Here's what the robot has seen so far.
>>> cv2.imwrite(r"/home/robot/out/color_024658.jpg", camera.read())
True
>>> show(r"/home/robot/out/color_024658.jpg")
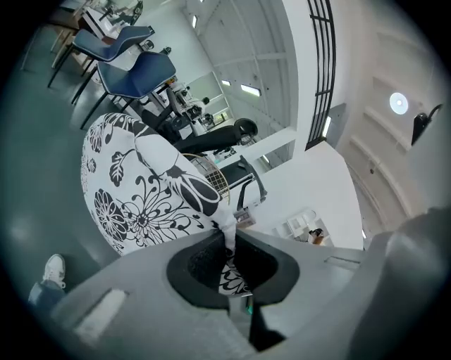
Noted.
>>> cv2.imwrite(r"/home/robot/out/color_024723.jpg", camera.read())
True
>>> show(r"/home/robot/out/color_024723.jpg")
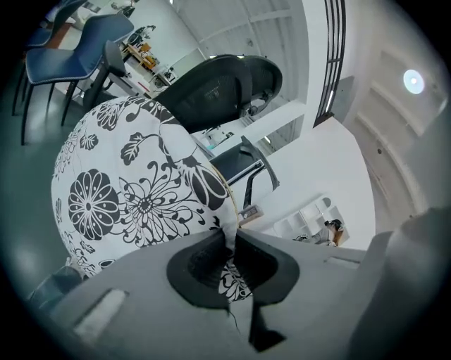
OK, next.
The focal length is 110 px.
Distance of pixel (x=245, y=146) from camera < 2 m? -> yes
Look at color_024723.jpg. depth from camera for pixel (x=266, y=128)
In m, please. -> The depth is 1.57 m.
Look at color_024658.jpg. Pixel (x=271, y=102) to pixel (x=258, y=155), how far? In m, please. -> About 1.80 m, straight-line.
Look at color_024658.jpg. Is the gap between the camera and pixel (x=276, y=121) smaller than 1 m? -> no
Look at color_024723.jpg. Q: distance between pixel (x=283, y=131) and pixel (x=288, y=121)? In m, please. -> About 1.48 m.
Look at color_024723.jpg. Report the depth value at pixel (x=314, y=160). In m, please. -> Roughly 1.89 m from the viewpoint.
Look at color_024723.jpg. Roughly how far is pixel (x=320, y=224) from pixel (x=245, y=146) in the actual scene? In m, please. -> About 1.85 m apart.
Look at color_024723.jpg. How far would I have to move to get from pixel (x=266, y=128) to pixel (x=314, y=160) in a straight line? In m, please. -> Straight line: 1.34 m.
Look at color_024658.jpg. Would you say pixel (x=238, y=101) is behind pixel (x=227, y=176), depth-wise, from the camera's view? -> yes
